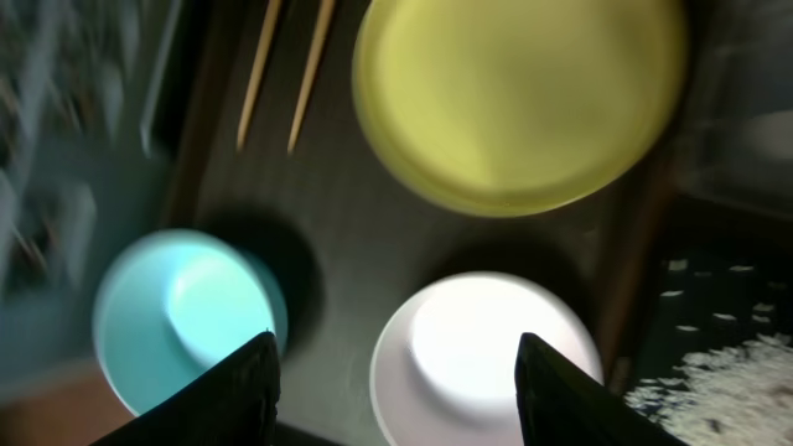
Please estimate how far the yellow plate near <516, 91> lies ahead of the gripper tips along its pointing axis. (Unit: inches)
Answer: The yellow plate near <516, 91> is 7.7 inches ahead.
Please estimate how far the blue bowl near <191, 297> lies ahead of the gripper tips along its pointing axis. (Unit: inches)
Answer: The blue bowl near <191, 297> is 6.5 inches ahead.
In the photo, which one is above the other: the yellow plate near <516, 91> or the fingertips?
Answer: The yellow plate near <516, 91> appears above the fingertips in the photo.
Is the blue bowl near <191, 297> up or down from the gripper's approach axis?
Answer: To aim directly at the blue bowl near <191, 297>, the end effector must shift, in its own frame, down.
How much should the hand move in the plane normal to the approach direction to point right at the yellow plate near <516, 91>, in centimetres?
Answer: Move the gripper 7.7 centimetres right and 4.0 centimetres up.
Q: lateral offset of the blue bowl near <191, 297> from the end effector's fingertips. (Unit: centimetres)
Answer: Probably 14.5 centimetres left.
